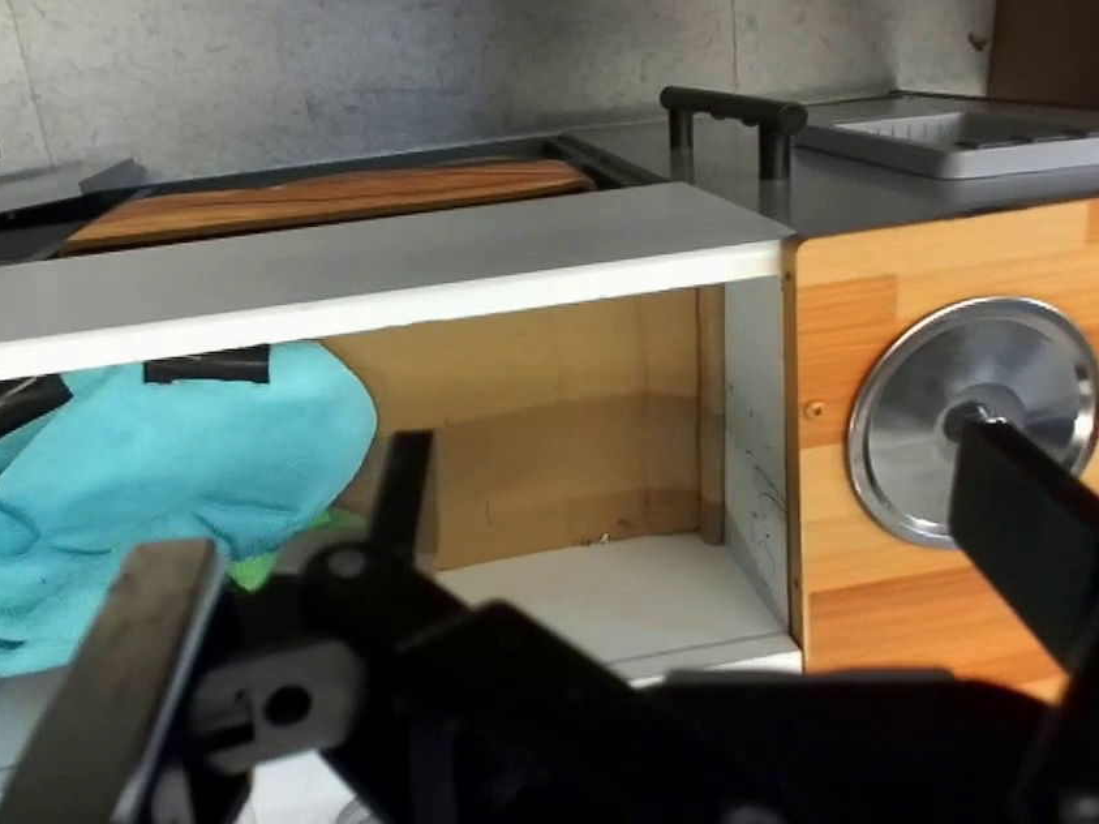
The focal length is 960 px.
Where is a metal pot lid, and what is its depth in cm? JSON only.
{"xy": [991, 363], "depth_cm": 34.4}
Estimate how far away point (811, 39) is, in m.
0.94
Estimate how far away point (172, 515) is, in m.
0.35
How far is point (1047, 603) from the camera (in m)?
0.13
